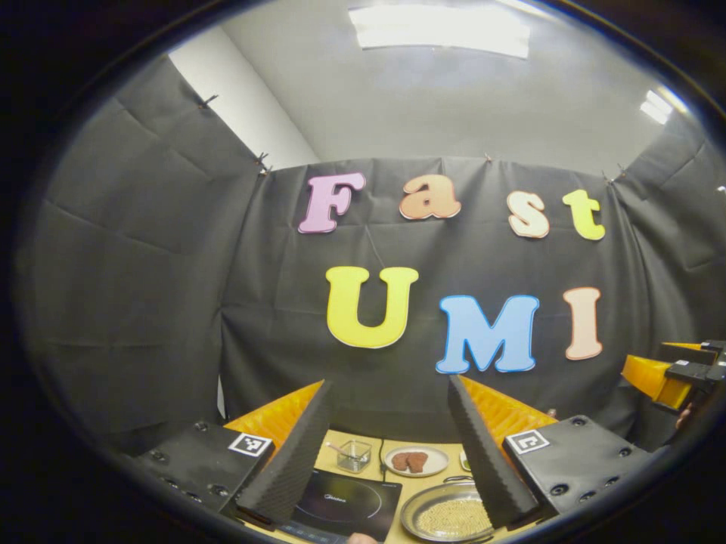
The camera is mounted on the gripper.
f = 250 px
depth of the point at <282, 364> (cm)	87.9
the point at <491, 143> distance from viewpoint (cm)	201.6
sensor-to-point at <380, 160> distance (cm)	117.1
